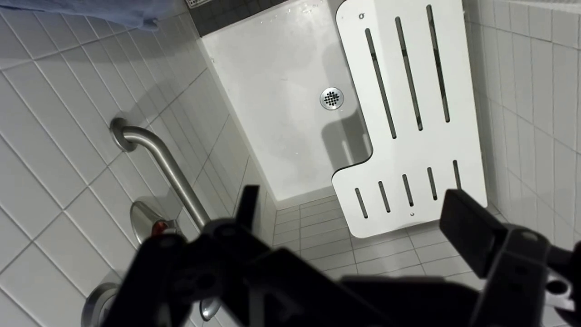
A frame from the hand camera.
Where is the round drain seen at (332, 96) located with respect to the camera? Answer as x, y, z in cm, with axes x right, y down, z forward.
(19.9, -32.9, 161.6)
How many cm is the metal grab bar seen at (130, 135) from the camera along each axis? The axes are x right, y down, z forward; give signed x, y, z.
(-36.1, -6.3, 74.7)
